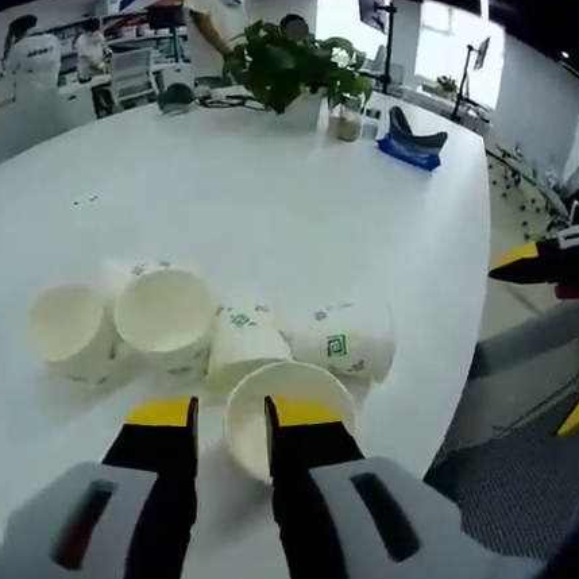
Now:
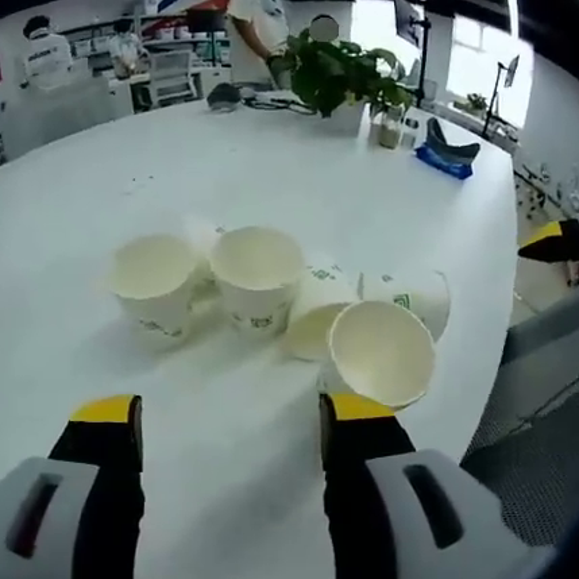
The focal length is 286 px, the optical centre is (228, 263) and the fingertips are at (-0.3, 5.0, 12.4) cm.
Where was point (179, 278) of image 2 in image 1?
[89, 334]
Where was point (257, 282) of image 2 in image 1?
[160, 342]
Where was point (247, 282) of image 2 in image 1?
[150, 343]
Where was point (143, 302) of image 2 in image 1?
[57, 362]
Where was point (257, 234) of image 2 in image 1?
[164, 281]
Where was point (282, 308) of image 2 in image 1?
[199, 357]
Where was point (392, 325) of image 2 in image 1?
[308, 389]
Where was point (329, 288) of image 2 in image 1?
[247, 337]
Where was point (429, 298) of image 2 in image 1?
[371, 338]
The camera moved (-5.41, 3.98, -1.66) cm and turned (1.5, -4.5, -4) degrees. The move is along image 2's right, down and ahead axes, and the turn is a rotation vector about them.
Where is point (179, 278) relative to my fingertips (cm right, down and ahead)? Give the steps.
In image 1: (89, 334)
Lens distortion: too large to triangulate
Depth ~ 20.2 cm
Right of the camera = (x - centre x) * depth / focal length = (179 - 228) * 20.2 / 286 = -3.5 cm
Down from the camera = (y - centre y) * depth / focal length = (278 - 263) * 20.2 / 286 = 1.1 cm
From the fingertips = (right, down, depth) - fingertips = (-3.5, 1.1, 20.2) - (-0.3, 5.0, 12.4) = (-3.2, -3.9, 7.8) cm
Would closing now pinch that exact spot? no
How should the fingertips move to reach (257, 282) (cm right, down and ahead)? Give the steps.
In image 1: (160, 342)
Lens distortion: small
Corrected for the turn = (160, 342) rotated by (-1.5, 4.5, 4) degrees = (177, 345)
Shift in x = 177 - 257 = -80 px
Pixels from centre = 177 - 228 = -51 px
Depth = (focal length * move right - pixels from centre * move ahead) / shift = (286 * (-5.41) - (-51) * (-1.66)) / (-80) = (-1547.26 - 84.66) / (-80) = -1631.92 / (-80) = 20.4 cm
Right of the camera = (x - centre x) * depth / focal length = (257 - 228) * 20.4 / 286 = 2.1 cm
Down from the camera = (y - centre y) * depth / focal length = (282 - 263) * 20.4 / 286 = 1.4 cm
From the fingertips = (right, down, depth) - fingertips = (2.1, 1.4, 20.4) - (-0.3, 5.0, 12.4) = (2.4, -3.6, 8.0) cm
Would closing now pinch that exact spot? no
